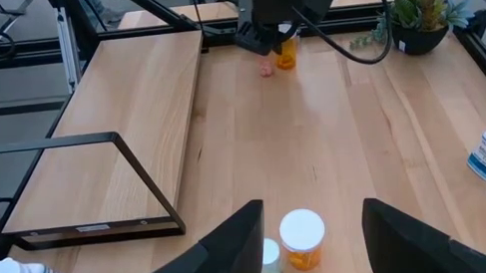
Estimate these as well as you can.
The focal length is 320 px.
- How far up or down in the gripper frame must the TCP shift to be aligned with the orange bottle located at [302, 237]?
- 5.1 in down.
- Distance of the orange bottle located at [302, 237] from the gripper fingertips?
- 8.6 in.
